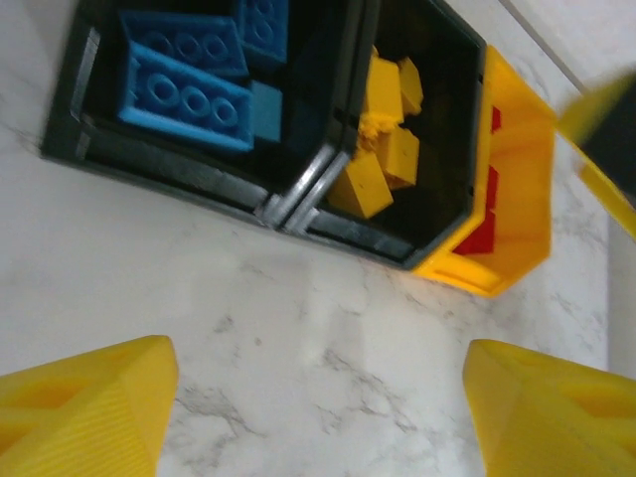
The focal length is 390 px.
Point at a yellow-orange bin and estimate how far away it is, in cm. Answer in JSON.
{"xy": [520, 149], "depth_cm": 36.9}
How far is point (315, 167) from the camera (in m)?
0.20
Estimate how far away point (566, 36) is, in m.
0.54
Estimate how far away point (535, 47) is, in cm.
52.6
